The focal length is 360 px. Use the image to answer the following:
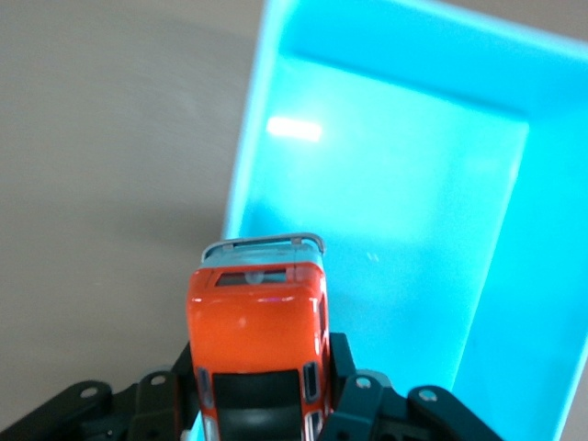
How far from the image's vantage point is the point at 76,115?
26.9 centimetres

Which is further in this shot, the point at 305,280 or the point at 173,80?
the point at 173,80

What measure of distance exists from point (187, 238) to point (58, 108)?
137mm

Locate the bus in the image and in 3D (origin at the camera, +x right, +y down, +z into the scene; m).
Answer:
[259,341], at (-0.011, 0.037, 0.109)

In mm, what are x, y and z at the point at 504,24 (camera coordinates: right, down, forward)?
(175, -166, 296)

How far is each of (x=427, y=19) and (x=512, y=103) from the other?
12.3cm

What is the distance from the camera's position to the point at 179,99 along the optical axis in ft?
0.903

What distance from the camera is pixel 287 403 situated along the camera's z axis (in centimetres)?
11.1

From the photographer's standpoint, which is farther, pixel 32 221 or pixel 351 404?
pixel 32 221

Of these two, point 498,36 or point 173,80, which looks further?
point 173,80

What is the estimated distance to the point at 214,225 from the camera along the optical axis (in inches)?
11.42

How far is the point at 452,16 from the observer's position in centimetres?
18.6

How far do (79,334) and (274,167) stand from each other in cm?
21.0

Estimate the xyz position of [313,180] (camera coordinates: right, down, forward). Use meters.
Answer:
(0.014, -0.034, 0.293)

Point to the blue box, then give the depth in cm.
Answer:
(404, 210), 30.5 cm

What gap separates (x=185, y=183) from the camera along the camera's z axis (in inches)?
11.16

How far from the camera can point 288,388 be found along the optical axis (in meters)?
0.110

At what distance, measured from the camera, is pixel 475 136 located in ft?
0.989

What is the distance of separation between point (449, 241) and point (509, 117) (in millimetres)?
115
